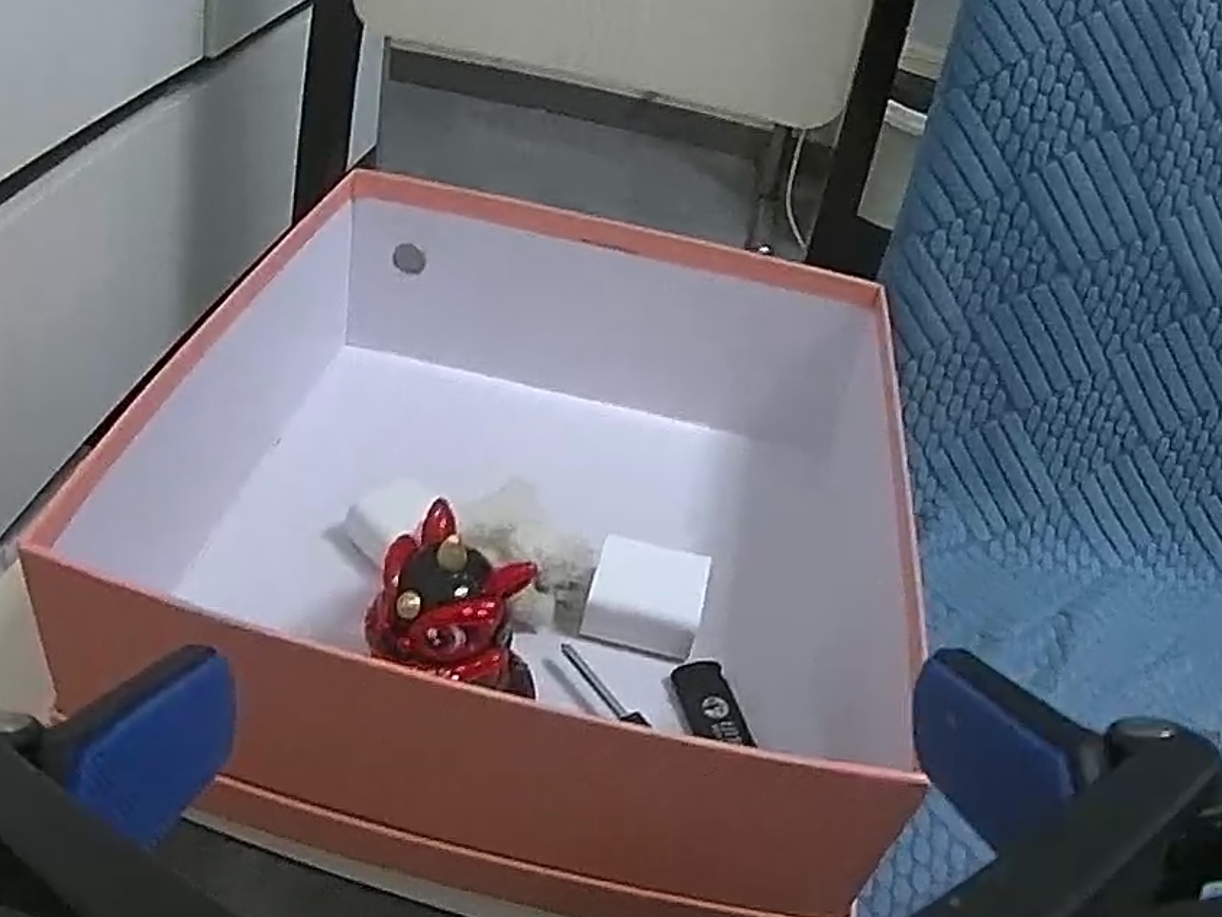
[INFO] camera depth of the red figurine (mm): 390
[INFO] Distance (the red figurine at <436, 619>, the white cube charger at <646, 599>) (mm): 121
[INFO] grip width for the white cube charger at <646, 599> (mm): 52
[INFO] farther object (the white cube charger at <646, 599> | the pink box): pink box
